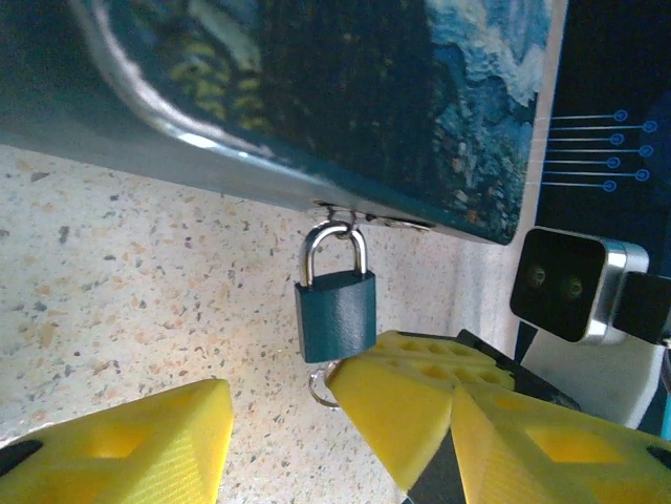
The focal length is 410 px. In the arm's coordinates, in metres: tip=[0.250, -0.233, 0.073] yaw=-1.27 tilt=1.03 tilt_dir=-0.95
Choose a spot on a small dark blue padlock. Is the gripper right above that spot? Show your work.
Small dark blue padlock: at (336, 313)
Going straight down, the gripper lands at: (173, 339)
Error right in the picture ≈ 0.023 m
Error up in the picture ≈ 0.012 m
Picture right, in the arm's axes = (cos(yaw), sin(yaw)) = (cos(-1.27), sin(-1.27)) = (0.296, -0.955)
Picture up, in the arm's axes = (-sin(yaw), cos(yaw)) = (0.955, 0.296)
Move = error right × picture right + error up × picture up = 0.023 × (0.296, -0.955) + 0.012 × (0.955, 0.296) = (0.018, -0.018) m
New position = tip + move = (0.250, -0.233) + (0.018, -0.018) = (0.268, -0.251) m
Distance to move = √(0.018² + (-0.018)²) = 0.025 m
Lined up (within 0.02 m)? 0.025 ≥ 0.02, so no
